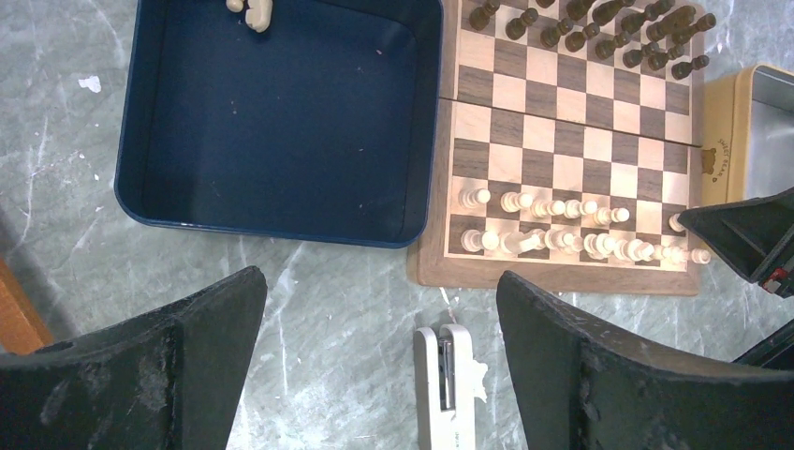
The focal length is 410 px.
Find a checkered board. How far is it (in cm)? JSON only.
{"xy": [521, 77], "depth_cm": 33.3}
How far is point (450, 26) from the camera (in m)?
0.316
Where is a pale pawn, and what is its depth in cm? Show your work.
Location: (517, 201)
Endpoints: (500, 202), (532, 202)
Apparent size = 532 - 500 = 32 px
Real size ≈ 2.6 cm
Distance from the camera = focal length * real size / apparent size = 410 * 2.6 / 32 = 33.3 cm
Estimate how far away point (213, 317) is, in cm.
10.7
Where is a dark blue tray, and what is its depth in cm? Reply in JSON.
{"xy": [279, 126], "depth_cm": 29.8}
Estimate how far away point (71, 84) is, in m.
0.262
